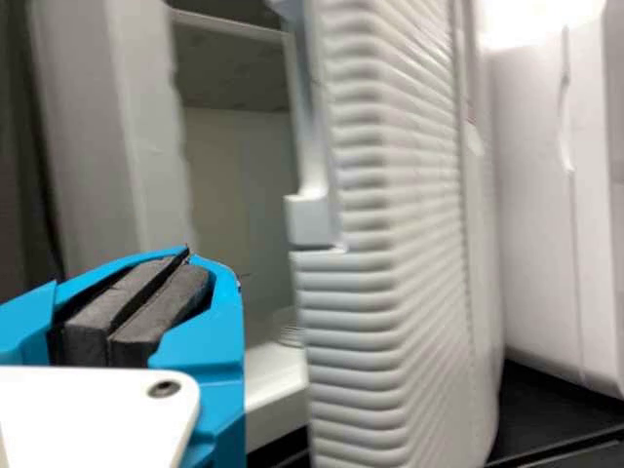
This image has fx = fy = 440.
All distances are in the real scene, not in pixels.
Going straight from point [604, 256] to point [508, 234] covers 3 in.
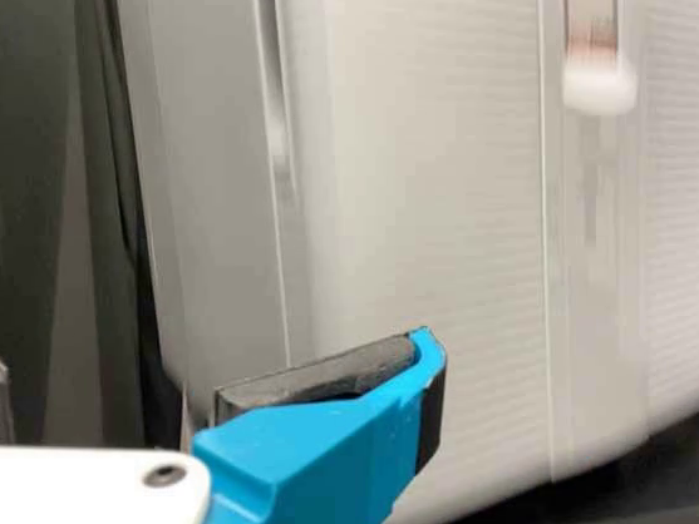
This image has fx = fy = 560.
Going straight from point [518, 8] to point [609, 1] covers 2 in.
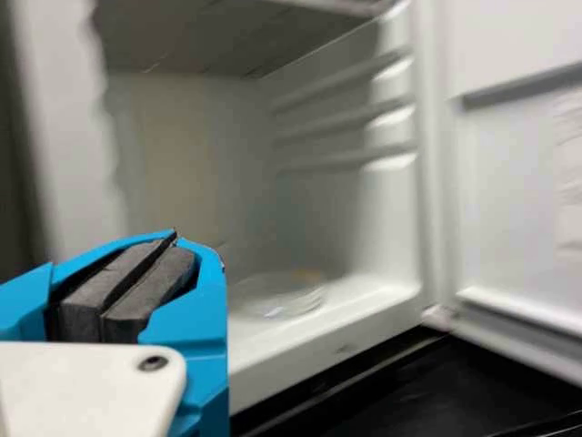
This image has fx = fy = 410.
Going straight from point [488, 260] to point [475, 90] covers 5 in.
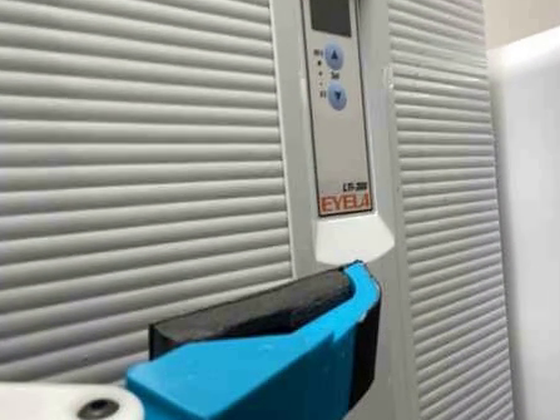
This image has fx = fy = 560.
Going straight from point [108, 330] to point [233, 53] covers 4 in.
